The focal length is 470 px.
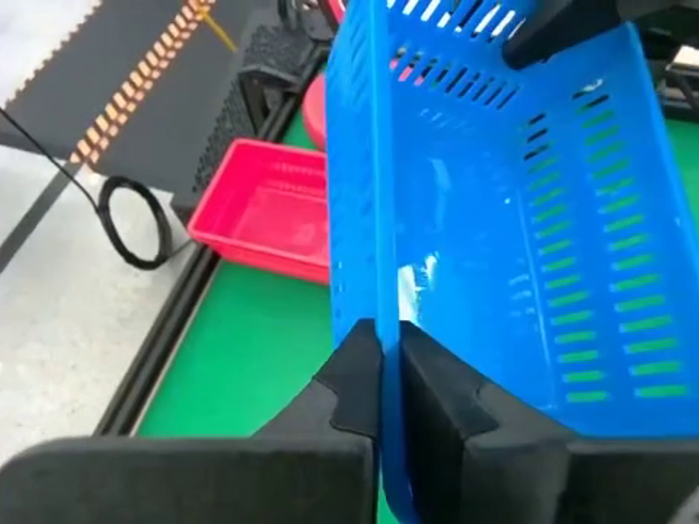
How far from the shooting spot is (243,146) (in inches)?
17.69

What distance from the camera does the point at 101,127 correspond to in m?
1.705

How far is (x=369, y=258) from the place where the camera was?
111 mm

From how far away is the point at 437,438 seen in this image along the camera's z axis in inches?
2.75

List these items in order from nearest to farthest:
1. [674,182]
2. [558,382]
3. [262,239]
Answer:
[674,182] < [558,382] < [262,239]

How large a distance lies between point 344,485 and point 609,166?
202mm

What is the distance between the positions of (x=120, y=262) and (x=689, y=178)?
4.701 feet

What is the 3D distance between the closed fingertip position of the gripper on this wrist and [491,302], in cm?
10.9

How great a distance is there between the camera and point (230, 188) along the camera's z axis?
1.467ft

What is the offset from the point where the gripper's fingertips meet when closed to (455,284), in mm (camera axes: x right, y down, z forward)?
(36, -10, 91)

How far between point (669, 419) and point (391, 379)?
0.424ft

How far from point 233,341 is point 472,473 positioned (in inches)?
15.11

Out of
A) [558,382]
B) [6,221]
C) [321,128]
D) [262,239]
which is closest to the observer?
[558,382]

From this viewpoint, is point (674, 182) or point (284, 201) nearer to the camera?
point (674, 182)

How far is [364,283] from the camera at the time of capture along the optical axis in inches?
4.46

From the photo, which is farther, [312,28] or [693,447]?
[312,28]

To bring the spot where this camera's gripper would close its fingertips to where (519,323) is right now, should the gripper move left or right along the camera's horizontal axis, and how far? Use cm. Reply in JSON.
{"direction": "right", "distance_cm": 6.5}

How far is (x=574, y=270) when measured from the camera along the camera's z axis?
204mm

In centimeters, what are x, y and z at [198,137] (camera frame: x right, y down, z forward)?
(-52.4, -43.2, 163.0)

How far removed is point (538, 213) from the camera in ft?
0.726

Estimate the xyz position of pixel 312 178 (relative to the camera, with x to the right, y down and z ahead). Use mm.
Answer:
(-37, -82, 465)

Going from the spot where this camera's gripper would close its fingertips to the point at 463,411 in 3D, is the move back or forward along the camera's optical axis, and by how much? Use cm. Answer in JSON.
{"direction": "back", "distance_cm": 4.4}

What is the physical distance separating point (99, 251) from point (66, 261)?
0.108 metres

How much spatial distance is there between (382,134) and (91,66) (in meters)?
2.190

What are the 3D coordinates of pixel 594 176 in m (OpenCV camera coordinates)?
(0.105, -0.036, 0.202)

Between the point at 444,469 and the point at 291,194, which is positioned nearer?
the point at 444,469

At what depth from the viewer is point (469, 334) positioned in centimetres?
19.6
